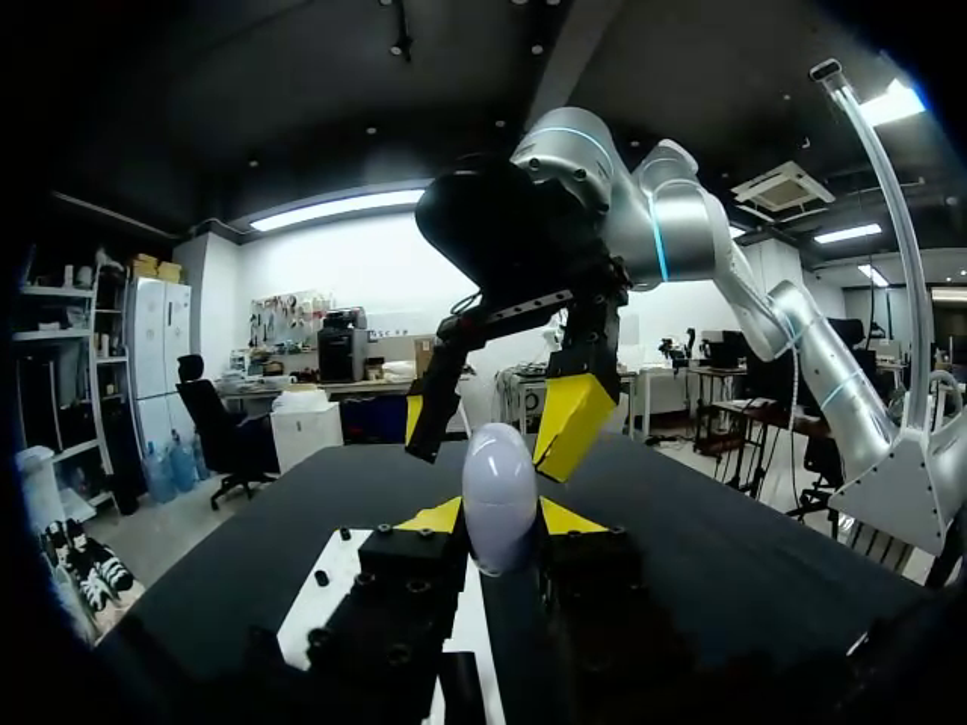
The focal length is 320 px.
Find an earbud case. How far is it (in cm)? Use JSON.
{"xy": [499, 487], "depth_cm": 9.6}
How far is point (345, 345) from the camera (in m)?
2.453
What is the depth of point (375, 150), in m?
2.346
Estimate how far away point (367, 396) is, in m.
2.674
